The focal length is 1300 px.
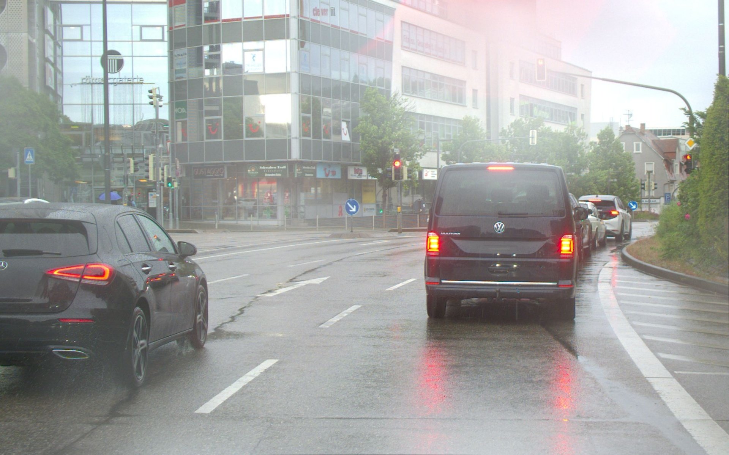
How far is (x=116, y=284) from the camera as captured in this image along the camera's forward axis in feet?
30.6

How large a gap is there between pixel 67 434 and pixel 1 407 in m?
0.52

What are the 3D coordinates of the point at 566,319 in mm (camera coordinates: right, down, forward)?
(2410, 1135, 15342)

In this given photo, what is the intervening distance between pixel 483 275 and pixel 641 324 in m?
2.01

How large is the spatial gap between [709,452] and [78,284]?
4441mm

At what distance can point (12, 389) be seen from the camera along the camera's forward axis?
924 centimetres

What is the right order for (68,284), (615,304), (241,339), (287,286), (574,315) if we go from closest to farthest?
(68,284) → (241,339) → (574,315) → (615,304) → (287,286)

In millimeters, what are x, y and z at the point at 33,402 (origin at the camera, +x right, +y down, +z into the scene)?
(-2342, 1276, 9270)

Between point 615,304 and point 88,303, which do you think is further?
point 615,304

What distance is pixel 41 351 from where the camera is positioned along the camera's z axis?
30.4ft

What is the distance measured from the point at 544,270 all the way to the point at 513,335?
2.79 ft

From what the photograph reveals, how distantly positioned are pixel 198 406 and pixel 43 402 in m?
1.11

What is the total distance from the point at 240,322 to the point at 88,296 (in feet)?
20.8

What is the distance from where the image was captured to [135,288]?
9.31 meters

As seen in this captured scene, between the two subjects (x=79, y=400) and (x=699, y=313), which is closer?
(x=79, y=400)

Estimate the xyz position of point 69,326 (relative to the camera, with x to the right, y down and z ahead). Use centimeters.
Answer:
(-205, 72, 913)

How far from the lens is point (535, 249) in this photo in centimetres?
1532

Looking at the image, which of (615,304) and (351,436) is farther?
(615,304)

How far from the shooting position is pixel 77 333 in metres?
9.18

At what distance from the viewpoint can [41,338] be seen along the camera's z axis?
924 centimetres

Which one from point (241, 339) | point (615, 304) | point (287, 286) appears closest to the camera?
point (241, 339)

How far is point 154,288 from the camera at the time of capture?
9371 millimetres

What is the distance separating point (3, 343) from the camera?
922cm
